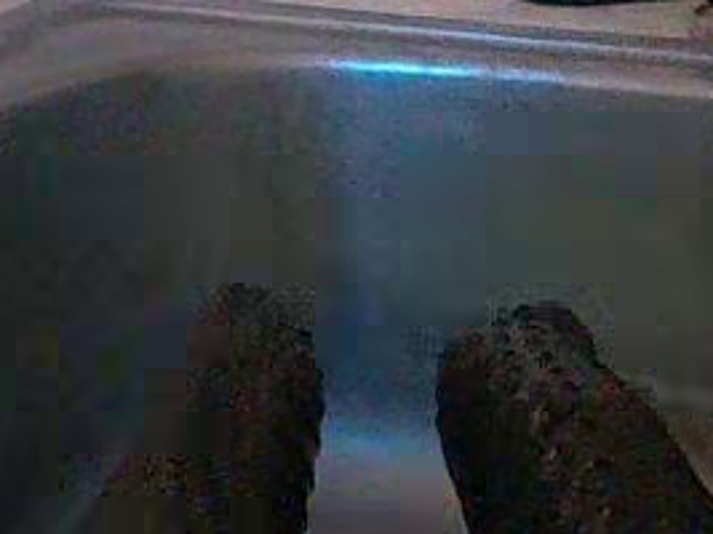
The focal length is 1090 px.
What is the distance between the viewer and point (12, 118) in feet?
1.062

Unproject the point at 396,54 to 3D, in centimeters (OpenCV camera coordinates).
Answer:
(1.4, -7.4, 37.4)

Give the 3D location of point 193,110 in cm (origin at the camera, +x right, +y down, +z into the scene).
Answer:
(-5.6, -5.4, 36.6)

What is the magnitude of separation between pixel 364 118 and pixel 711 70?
119 millimetres

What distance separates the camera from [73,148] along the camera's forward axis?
34.2 cm

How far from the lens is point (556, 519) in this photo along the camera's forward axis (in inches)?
2.94

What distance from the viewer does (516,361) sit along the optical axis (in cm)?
9.3

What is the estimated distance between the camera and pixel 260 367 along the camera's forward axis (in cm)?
8.8

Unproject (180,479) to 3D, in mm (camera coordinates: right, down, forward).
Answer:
(-12, 14, 71)

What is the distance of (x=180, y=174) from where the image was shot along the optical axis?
0.368m

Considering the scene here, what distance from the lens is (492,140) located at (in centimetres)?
37.4

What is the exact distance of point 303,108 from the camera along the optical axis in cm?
37.5

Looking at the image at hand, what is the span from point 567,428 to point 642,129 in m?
0.302

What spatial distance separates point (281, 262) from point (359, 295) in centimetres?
3.1

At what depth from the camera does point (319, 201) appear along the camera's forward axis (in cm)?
38.4
